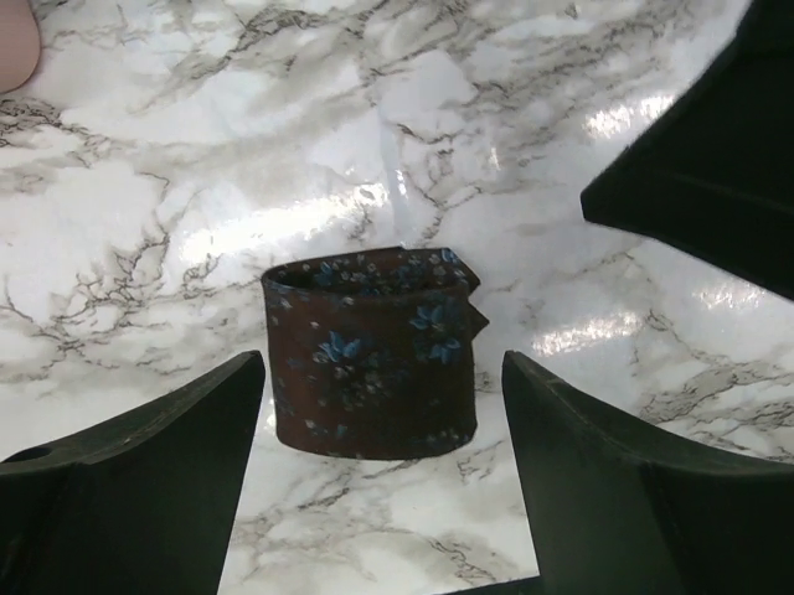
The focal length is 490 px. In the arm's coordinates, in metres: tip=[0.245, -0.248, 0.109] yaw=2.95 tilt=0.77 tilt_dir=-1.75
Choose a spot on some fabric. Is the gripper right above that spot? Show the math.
Fabric: at (374, 329)
Going straight down, the gripper lands at: (384, 345)
Offset right in the picture ≈ -0.004 m
Offset up in the picture ≈ 0.006 m
Picture right, in the arm's axes = (cos(yaw), sin(yaw)) = (cos(2.95), sin(2.95)) = (-0.982, 0.190)
Picture up, in the arm's axes = (-sin(yaw), cos(yaw)) = (-0.190, -0.982)
Move = offset right × picture right + offset up × picture up = -0.004 × (-0.982, 0.190) + 0.006 × (-0.190, -0.982) = (0.003, -0.007) m
Goal = tip + move = (0.245, -0.248) + (0.003, -0.007) = (0.248, -0.255) m
Distance to move = √(0.003² + (-0.007)²) = 0.008 m
Lined up (within 0.02 m)? 0.008 < 0.02, so yes
